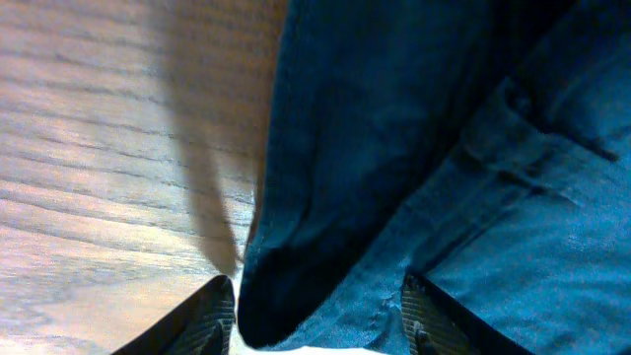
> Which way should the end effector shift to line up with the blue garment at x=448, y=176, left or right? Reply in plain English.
Right!
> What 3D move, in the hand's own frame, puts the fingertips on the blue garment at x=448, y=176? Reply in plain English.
Shift 3.6 cm to the right, 3.5 cm up and 0.6 cm forward.
